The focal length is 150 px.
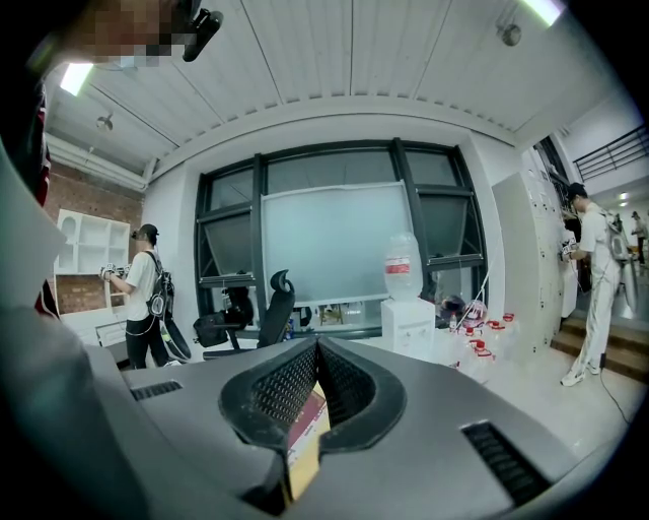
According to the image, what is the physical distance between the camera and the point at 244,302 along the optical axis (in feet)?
5.667

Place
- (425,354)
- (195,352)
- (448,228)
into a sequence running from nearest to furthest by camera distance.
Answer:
(425,354)
(195,352)
(448,228)

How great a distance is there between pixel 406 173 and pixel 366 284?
4.161 feet

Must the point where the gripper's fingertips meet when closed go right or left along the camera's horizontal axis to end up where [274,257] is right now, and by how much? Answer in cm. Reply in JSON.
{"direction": "left", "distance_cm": 48.9}

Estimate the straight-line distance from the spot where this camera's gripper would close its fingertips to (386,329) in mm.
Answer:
1105

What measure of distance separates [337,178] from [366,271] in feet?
3.607

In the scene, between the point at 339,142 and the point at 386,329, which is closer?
the point at 386,329

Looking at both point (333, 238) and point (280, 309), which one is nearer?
point (280, 309)

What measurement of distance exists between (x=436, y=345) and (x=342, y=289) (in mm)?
1033

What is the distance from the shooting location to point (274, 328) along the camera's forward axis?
1.008 meters

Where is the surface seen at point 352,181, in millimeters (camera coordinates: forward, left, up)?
(1623, -363, 910)

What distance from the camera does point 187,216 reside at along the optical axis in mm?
1505

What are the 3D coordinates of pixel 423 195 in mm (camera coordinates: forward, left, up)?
(1405, -1106, 706)

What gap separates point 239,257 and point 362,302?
1.521m

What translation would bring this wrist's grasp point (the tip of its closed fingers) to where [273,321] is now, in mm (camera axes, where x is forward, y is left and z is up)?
(977, 345, -397)

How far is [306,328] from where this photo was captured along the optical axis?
64.28 inches

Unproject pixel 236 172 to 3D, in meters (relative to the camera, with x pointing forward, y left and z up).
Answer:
(1.748, 1.118, 1.191)

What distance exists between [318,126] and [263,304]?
193.7cm

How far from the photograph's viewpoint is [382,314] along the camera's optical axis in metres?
1.106

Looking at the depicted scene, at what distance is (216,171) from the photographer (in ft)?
5.496

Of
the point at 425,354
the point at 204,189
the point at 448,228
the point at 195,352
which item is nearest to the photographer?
the point at 425,354

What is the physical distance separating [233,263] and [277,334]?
1265 mm

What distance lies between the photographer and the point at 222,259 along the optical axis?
179.5cm

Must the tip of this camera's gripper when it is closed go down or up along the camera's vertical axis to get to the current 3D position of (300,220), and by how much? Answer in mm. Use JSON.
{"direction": "up", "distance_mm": 480}

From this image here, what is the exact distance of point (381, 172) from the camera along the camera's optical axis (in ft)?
5.232

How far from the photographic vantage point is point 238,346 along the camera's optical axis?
120.1cm

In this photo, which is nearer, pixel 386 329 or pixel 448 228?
pixel 386 329
